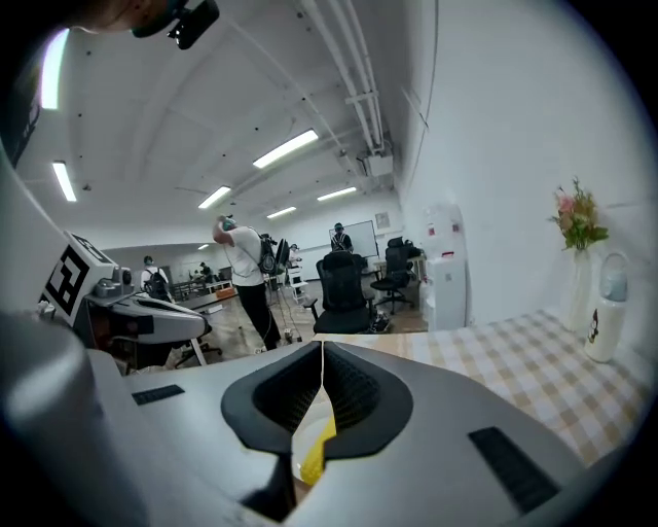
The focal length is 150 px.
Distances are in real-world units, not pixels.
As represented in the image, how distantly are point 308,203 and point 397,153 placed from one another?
122.41 inches

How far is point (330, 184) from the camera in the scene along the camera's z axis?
4.39 metres

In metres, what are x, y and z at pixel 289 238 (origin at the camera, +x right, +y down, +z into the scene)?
(-1.259, -0.906, 5.213)

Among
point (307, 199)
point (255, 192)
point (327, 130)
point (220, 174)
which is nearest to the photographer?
point (327, 130)

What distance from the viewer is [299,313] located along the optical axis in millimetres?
2836

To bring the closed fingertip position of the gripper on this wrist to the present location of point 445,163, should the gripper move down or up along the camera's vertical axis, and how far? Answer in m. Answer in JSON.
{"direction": "up", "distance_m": 0.888}

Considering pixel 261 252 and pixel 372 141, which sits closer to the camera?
pixel 261 252

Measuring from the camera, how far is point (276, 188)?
13.729 ft

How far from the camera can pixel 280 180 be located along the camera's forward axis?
3833mm

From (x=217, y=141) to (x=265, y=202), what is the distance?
275.1 centimetres

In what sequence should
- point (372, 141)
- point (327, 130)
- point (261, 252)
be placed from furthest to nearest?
point (327, 130)
point (372, 141)
point (261, 252)

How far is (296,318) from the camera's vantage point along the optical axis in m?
2.60

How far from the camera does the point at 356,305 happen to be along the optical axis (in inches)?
63.06

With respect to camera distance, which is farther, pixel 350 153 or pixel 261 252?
pixel 350 153

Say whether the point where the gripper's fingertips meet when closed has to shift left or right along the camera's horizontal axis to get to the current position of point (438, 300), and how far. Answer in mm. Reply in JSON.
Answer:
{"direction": "right", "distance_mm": 940}

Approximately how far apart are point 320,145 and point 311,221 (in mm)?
2515

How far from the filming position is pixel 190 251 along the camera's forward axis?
4499 millimetres

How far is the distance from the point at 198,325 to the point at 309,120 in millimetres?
3315

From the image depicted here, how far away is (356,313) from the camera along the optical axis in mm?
1430

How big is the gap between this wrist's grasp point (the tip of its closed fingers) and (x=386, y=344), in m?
0.39

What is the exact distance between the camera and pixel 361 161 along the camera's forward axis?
2796 millimetres

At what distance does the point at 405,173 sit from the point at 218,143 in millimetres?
3660

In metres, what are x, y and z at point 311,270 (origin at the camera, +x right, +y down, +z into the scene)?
(-0.495, 0.194, 5.130)

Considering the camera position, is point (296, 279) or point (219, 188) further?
point (296, 279)

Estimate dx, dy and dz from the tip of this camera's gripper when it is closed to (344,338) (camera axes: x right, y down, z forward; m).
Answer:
(0.070, 0.189, 0.368)

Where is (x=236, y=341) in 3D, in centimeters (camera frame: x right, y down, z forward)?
(-132.8, 115.0, 198.2)

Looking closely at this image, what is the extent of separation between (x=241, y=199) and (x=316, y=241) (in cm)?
274.4
